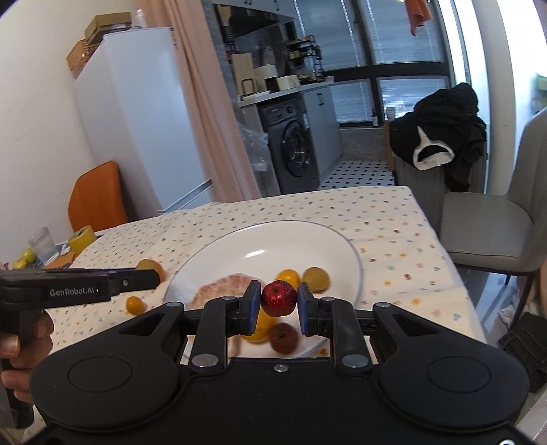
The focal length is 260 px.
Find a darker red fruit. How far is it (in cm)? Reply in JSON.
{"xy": [284, 337], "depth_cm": 19.3}
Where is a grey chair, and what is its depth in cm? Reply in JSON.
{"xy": [489, 233], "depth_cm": 65.2}
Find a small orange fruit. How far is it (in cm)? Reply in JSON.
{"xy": [134, 305], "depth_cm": 28.4}
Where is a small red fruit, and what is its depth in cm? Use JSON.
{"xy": [279, 298], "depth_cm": 12.5}
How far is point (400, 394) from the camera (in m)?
0.041
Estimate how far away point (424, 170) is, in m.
0.946
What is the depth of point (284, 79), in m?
1.767
